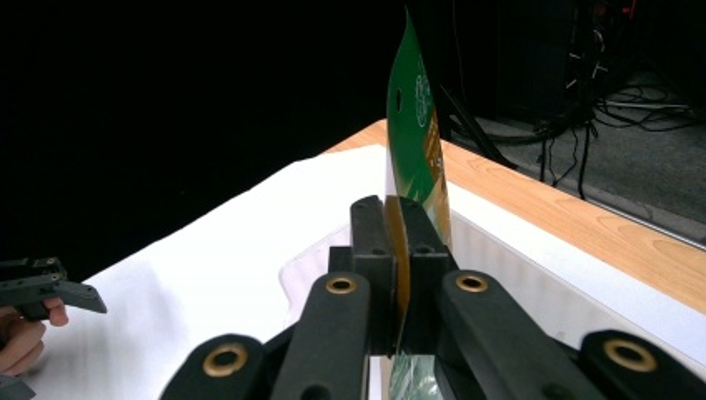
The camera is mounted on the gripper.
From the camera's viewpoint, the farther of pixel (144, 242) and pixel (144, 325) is pixel (144, 242).
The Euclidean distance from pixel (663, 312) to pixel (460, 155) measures twenty-seven centimetres.
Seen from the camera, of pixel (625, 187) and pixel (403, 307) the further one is pixel (625, 187).
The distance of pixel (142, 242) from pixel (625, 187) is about one hundred sixty-nine centimetres.
